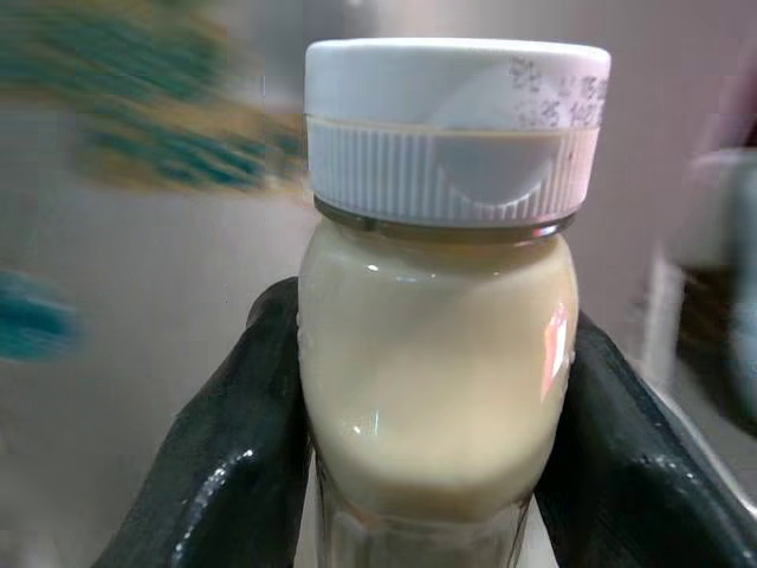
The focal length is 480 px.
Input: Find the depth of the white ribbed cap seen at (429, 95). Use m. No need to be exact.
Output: Approximately 0.05 m
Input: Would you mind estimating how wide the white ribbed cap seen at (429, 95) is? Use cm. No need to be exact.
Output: Approximately 2 cm
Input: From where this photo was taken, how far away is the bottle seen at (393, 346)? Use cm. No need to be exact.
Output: Approximately 6 cm
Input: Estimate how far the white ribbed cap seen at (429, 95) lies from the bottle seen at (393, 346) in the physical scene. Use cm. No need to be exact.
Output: Approximately 3 cm
